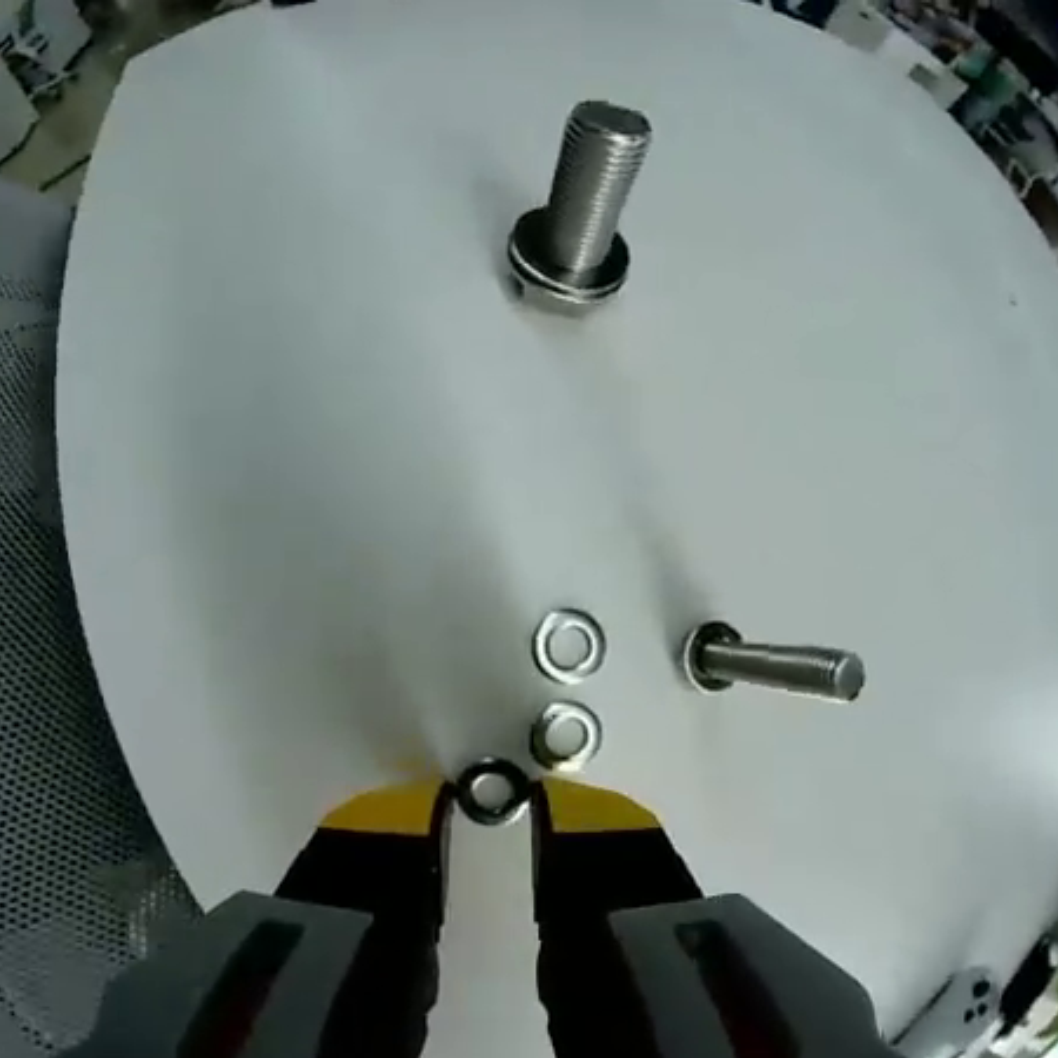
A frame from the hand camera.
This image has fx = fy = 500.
the washer at pixel (563, 621) width (real) (cm)	2
camera depth of the washer at pixel (563, 621) (cm)	13
